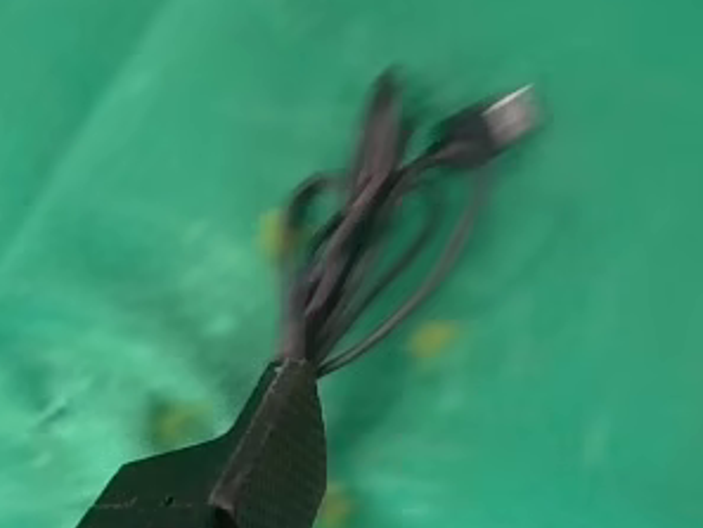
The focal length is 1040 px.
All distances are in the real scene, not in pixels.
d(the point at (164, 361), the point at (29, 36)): 94 mm
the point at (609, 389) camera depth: 355 mm
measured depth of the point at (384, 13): 324 mm
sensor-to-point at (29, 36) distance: 300 mm
